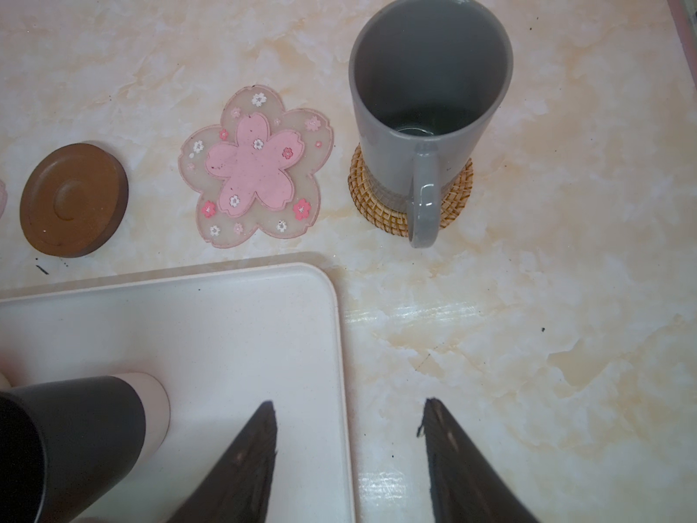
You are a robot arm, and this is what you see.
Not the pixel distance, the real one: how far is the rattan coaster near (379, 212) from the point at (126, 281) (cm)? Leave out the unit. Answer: 24.5
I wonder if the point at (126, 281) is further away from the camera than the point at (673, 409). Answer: Yes
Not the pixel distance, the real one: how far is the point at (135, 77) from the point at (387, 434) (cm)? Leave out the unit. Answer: 41.6
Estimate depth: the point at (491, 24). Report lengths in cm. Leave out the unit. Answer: 14.3
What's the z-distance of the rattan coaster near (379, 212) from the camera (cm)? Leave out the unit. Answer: 25.5
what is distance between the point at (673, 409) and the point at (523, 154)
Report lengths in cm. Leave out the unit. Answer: 20.5
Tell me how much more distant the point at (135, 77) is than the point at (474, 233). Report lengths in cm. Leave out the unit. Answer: 6.6
